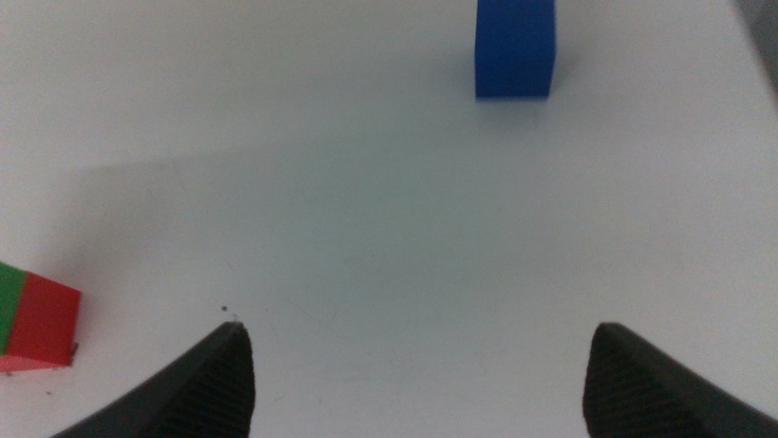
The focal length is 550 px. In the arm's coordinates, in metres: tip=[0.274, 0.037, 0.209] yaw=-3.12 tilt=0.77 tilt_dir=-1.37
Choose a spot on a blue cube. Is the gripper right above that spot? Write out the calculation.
Blue cube: at (514, 45)
Where the gripper would land: (465, 419)
Gap right in the picture ~ 0.044 m
Gap up in the picture ~ 0.216 m
Picture right, in the arm's axes = (cos(yaw), sin(yaw)) = (cos(-3.12), sin(-3.12)) = (-1.000, -0.022)
Picture up, in the arm's axes = (-sin(yaw), cos(yaw)) = (0.022, -1.000)
Move = gap right * picture right + gap up * picture up = 0.044 * (-1.000, -0.022) + 0.216 * (0.022, -1.000) = (-0.039, -0.217) m
Goal = tip + move = (0.274, 0.037) + (-0.039, -0.217) = (0.235, -0.180) m
Length of the move = sqrt((-0.039)**2 + (-0.217)**2) = 0.220 m
Lined up (within 0.02 m)? 0.220 >= 0.02, so no
